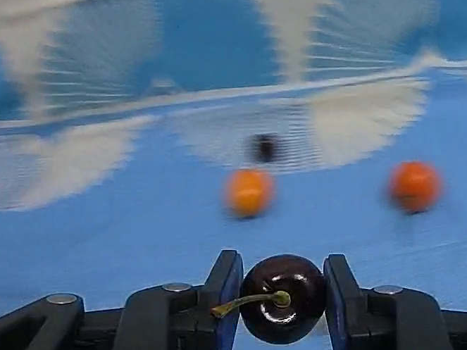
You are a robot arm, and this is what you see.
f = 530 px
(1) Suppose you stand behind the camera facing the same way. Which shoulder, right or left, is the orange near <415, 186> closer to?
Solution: right
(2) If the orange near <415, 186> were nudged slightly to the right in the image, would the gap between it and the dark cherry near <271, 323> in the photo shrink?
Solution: no
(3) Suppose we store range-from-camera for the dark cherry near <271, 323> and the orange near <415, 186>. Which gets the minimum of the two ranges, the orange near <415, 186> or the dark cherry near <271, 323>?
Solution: the dark cherry
